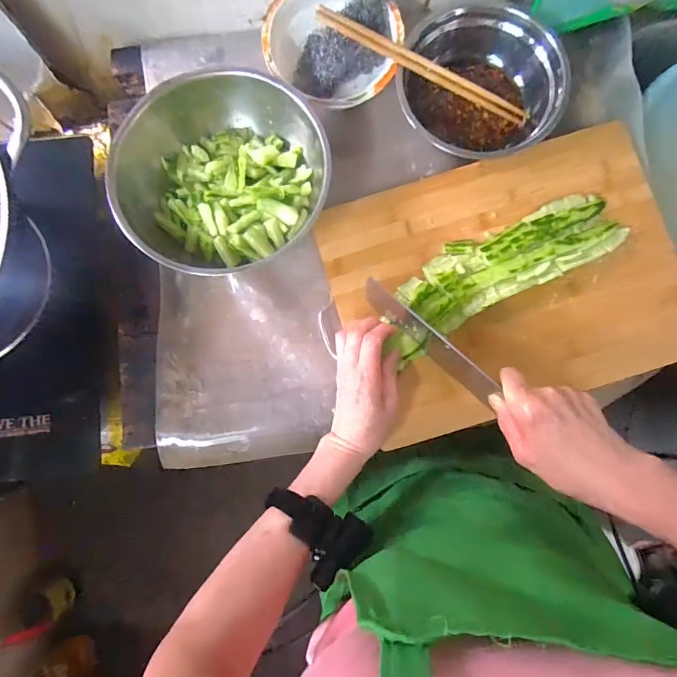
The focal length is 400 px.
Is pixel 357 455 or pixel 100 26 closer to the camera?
pixel 357 455

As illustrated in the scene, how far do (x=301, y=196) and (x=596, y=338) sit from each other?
0.358m

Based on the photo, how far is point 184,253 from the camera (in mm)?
460

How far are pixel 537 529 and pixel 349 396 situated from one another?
0.189m

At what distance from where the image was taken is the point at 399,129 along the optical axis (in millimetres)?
479

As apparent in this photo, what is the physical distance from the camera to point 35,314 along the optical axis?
473mm

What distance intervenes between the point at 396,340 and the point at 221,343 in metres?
0.201

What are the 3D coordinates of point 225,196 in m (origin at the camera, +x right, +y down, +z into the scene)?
(-0.123, -0.155, 0.443)

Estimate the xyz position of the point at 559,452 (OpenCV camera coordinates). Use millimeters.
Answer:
(169, 87, 309)

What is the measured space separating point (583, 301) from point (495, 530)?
0.266 metres

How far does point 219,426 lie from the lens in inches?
18.04

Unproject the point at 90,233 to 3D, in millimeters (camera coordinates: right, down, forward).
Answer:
(-359, -153, 587)

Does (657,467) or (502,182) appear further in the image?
(502,182)

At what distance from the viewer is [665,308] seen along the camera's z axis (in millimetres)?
436

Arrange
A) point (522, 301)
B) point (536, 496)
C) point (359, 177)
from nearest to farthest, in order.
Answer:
point (536, 496) → point (522, 301) → point (359, 177)

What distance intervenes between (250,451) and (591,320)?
0.402 metres

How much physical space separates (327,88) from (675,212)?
0.530 metres

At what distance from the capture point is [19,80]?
506 mm

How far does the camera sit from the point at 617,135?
18.03 inches

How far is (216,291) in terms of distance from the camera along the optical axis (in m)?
0.465

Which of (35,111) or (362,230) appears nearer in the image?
(362,230)

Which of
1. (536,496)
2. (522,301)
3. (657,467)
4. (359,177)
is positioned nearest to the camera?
(657,467)

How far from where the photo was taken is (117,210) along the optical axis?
1.325 ft
